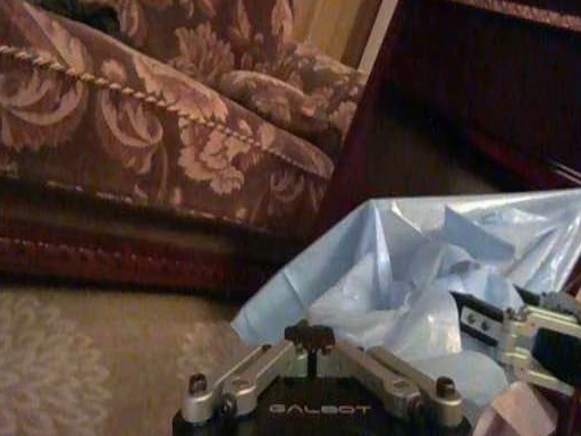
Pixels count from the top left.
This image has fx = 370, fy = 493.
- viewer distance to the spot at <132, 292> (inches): 39
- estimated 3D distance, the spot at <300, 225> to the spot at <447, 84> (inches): 24
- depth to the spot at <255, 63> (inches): 63
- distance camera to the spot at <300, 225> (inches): 44
